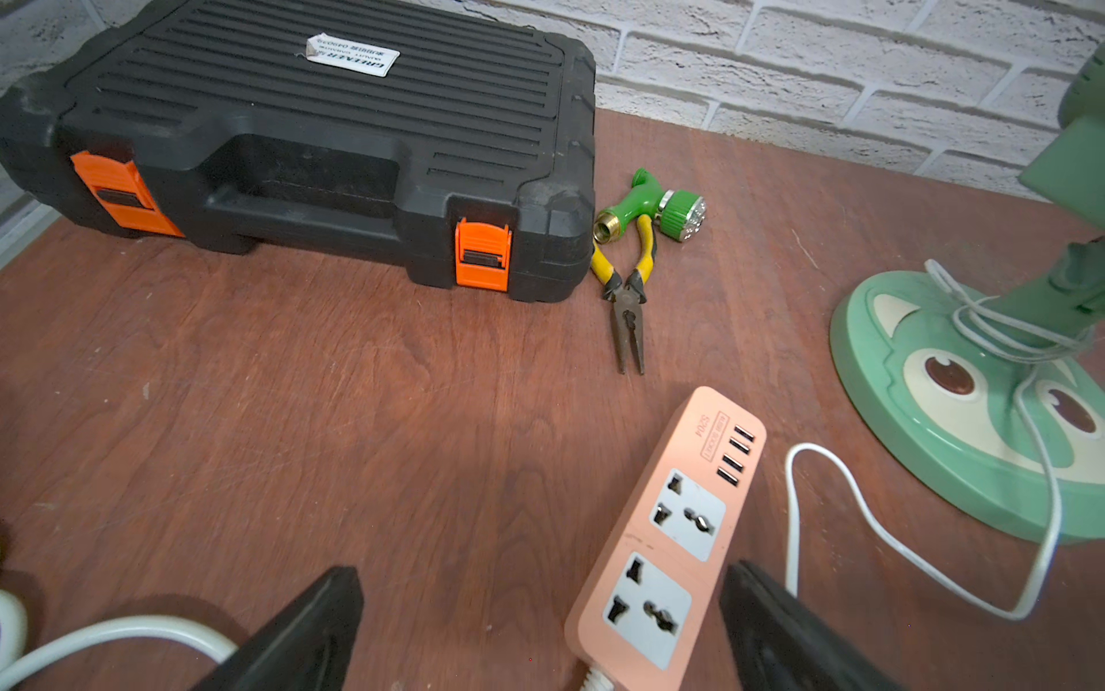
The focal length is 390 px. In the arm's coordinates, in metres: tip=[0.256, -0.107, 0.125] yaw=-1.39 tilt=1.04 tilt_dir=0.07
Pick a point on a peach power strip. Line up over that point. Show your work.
Peach power strip: pixel (639, 610)
Going straight down, the gripper lands at: (503, 591)
Offset right in the image ≈ 0.059 m
Offset up in the image ≈ -0.009 m
Image right, in the arm's axes = (cos(yaw), sin(yaw)) = (cos(-1.39), sin(-1.39)) = (0.180, -0.984)
Image up, in the arm's axes = (-sin(yaw), cos(yaw)) = (0.984, 0.180)
Move = offset right * image right + offset up * image up = 0.059 * (0.180, -0.984) + (-0.009) * (0.984, 0.180) = (0.002, -0.060) m
New position = tip + move = (0.256, -0.107) + (0.002, -0.060) = (0.258, -0.167) m
Length of the move = sqrt(0.002^2 + (-0.060)^2) = 0.060 m
Already lined up (within 0.02 m)? 0.060 >= 0.02, so no
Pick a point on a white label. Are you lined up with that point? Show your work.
White label: pixel (366, 59)
Going straight down, the gripper lands at: (503, 591)
Offset right in the image ≈ -0.125 m
Offset up in the image ≈ 0.319 m
Image right, in the arm's axes = (cos(yaw), sin(yaw)) = (cos(-1.39), sin(-1.39)) = (0.180, -0.984)
Image up, in the arm's axes = (-sin(yaw), cos(yaw)) = (0.984, 0.180)
Move = offset right * image right + offset up * image up = -0.125 * (0.180, -0.984) + 0.319 * (0.984, 0.180) = (0.291, 0.180) m
New position = tip + move = (0.256, -0.107) + (0.291, 0.180) = (0.547, 0.073) m
Length of the move = sqrt(0.291^2 + 0.180^2) = 0.342 m
Lined up (within 0.02 m)? 0.342 >= 0.02, so no
